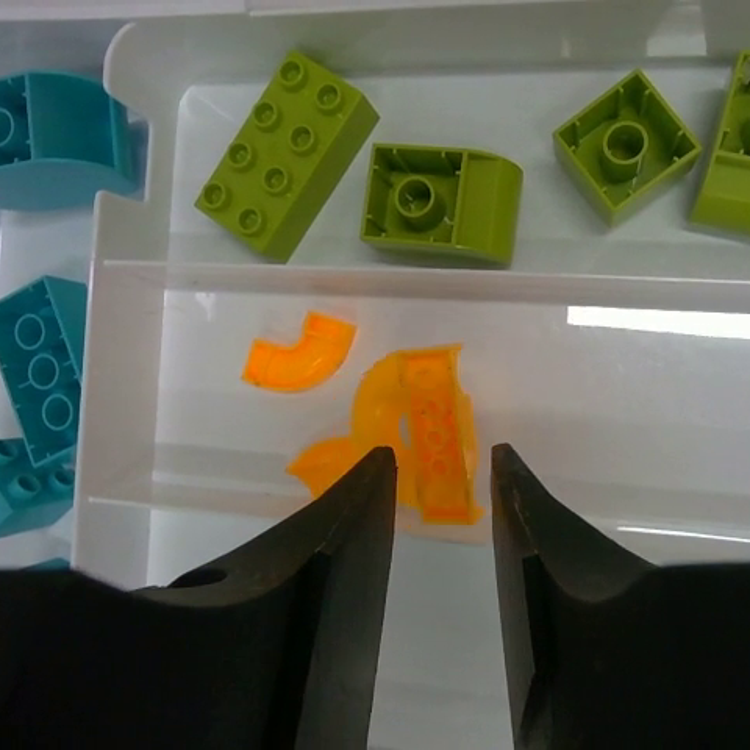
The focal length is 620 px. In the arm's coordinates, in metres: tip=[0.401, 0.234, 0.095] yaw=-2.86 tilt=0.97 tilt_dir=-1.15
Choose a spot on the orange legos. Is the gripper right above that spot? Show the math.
Orange legos: at (300, 350)
Where the gripper would land: (477, 452)
Offset right in the picture ≈ -0.064 m
Offset up in the picture ≈ 0.035 m
Picture right, in the arm's axes = (cos(yaw), sin(yaw)) = (cos(-2.86), sin(-2.86)) = (-0.961, -0.278)
Picture up, in the arm's axes = (-sin(yaw), cos(yaw)) = (0.278, -0.961)
Move = offset right × picture right + offset up × picture up = -0.064 × (-0.961, -0.278) + 0.035 × (0.278, -0.961) = (0.071, -0.016) m
New position = tip + move = (0.401, 0.234) + (0.071, -0.016) = (0.472, 0.218) m
Distance to move = √(0.071² + (-0.016)²) = 0.073 m
Lined up (within 0.02 m)? 0.073 ≥ 0.02, so no
